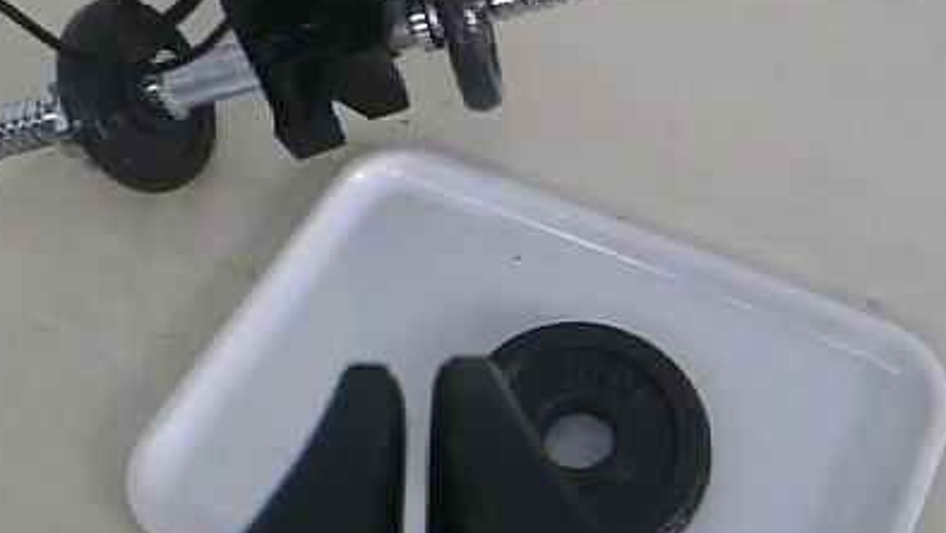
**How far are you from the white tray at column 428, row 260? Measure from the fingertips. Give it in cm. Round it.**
The white tray at column 428, row 260 lies roughly 39 cm from the fingertips.

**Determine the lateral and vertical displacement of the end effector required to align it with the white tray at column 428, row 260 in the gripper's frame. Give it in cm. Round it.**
Aligning the claw with the white tray at column 428, row 260 in the tool frame takes 1 cm to the right and 16 cm down.

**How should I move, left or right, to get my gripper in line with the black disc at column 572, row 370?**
The black disc at column 572, row 370 is positioned to the gripper's right.

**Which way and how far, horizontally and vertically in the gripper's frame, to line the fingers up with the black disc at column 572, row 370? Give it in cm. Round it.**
To center the black disc at column 572, row 370 on the tool axis, the gripper moves 6 cm to the right and 17 cm down.

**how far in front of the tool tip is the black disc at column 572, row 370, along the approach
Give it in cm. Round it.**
Along where the gripper points, the separation between its tips and the black disc at column 572, row 370 is 28 cm.

